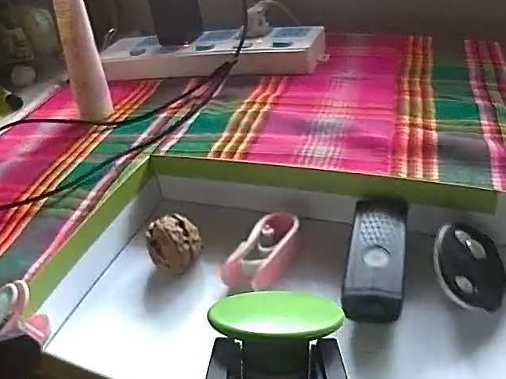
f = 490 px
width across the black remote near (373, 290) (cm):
2.7
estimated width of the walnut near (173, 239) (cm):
2.8
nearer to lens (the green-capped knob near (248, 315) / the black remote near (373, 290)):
green-capped knob
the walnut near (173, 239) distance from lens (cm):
24.5
